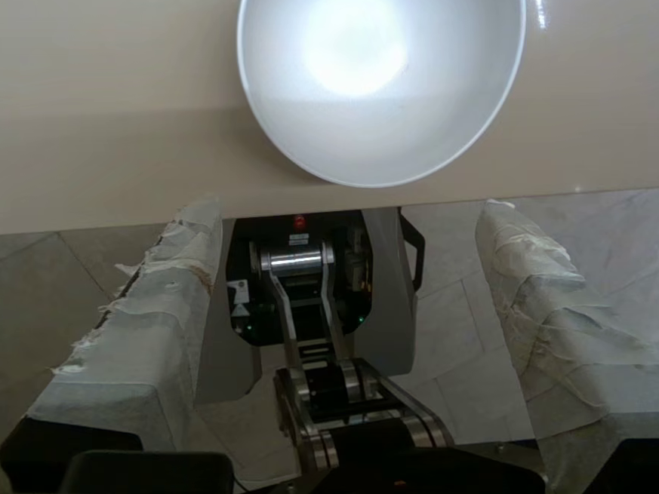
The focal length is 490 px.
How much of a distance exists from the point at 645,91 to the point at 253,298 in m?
0.914

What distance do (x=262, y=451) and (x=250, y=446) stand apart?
47 mm

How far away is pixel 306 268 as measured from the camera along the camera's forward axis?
1081 millimetres

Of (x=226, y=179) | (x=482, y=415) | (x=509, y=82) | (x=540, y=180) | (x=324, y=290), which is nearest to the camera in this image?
(x=509, y=82)

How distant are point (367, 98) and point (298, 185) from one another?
6.5 centimetres

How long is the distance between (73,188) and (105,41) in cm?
7.6

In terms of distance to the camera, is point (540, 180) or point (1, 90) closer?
point (1, 90)

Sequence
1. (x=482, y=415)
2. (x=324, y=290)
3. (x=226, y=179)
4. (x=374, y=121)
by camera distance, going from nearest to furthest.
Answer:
(x=374, y=121) < (x=226, y=179) < (x=324, y=290) < (x=482, y=415)

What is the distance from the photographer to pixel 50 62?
22.3 centimetres

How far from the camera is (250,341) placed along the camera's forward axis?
1.141 meters

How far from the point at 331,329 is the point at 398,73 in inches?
34.63

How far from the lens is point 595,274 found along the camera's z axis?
1.648 m

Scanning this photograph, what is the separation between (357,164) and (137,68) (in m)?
0.118

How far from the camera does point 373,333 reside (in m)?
1.201

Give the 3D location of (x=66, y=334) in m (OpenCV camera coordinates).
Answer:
(-0.701, 0.234, 1.280)

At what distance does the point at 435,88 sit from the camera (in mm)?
226

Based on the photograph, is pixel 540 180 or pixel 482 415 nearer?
pixel 540 180

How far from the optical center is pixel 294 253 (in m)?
1.077

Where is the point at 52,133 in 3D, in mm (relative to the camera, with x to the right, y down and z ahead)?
(-137, -56, 236)

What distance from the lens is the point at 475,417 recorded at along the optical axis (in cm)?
177.1

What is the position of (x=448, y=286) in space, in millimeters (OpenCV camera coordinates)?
(356, 120, 1490)

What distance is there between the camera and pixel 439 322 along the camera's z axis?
60.52 inches
